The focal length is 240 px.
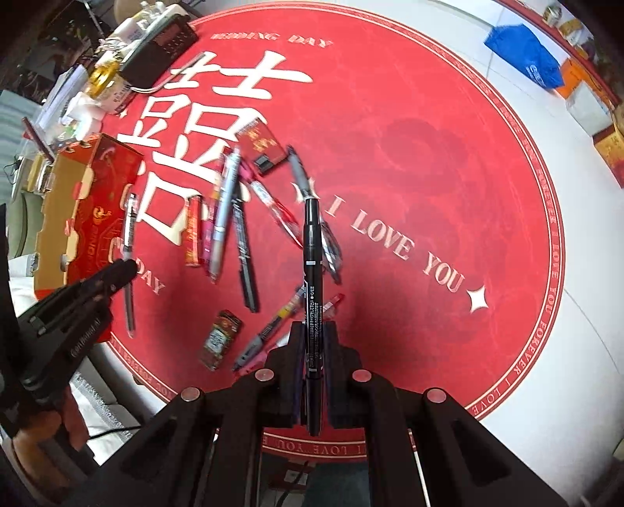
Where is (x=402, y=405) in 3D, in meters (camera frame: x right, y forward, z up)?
(0.029, 0.066, -0.046)

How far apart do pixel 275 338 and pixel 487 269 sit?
21.5cm

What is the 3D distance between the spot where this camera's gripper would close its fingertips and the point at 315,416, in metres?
0.050

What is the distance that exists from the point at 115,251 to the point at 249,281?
23.9cm

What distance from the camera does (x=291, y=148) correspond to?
8.53 inches

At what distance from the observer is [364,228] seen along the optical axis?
0.210m

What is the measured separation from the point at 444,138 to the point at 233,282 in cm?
26.3

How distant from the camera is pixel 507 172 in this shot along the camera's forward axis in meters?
0.184

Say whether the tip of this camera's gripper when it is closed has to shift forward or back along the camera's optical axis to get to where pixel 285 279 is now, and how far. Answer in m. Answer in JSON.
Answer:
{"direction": "forward", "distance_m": 0.091}

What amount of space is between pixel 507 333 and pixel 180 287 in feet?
1.175

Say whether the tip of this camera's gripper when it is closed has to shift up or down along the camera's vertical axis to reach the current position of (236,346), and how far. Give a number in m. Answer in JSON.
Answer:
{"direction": "down", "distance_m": 0.046}

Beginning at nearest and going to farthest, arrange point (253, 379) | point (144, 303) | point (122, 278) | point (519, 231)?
point (253, 379) → point (122, 278) → point (519, 231) → point (144, 303)

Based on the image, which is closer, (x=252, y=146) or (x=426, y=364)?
(x=426, y=364)

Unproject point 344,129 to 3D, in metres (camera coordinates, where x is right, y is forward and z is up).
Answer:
(0.031, 0.215, 0.140)

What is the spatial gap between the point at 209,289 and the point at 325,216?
0.140 m

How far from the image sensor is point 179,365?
0.784 ft

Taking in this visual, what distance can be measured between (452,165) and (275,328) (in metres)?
0.236

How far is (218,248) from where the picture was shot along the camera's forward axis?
223 mm

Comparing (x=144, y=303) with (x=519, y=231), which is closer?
(x=519, y=231)

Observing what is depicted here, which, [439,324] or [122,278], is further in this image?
[439,324]

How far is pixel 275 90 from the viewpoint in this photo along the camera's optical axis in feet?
0.757

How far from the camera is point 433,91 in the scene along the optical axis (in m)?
0.200

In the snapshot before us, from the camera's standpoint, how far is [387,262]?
20.6cm

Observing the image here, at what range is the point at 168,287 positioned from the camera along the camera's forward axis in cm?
24.4

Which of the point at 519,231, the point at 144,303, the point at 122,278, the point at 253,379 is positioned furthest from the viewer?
the point at 144,303

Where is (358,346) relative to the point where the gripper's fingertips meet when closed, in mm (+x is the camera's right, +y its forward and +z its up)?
(39, 78, -36)

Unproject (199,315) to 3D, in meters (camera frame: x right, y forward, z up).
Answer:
(-0.125, 0.235, -0.053)
